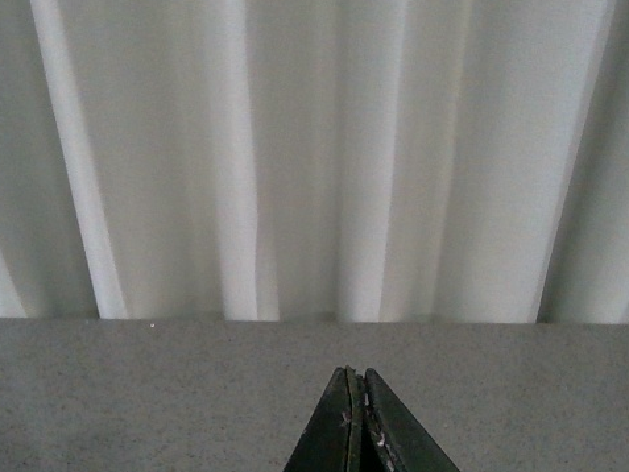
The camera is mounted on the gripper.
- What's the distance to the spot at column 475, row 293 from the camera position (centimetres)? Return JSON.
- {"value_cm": 62.1}
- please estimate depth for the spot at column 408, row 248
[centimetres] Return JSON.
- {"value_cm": 59.3}
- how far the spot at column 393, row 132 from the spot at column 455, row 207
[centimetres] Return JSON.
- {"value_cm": 13.1}
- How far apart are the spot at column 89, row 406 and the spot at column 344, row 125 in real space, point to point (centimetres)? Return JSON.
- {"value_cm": 37.3}
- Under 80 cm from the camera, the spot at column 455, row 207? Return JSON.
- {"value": true}
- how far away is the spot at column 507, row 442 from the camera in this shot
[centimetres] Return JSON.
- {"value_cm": 45.3}
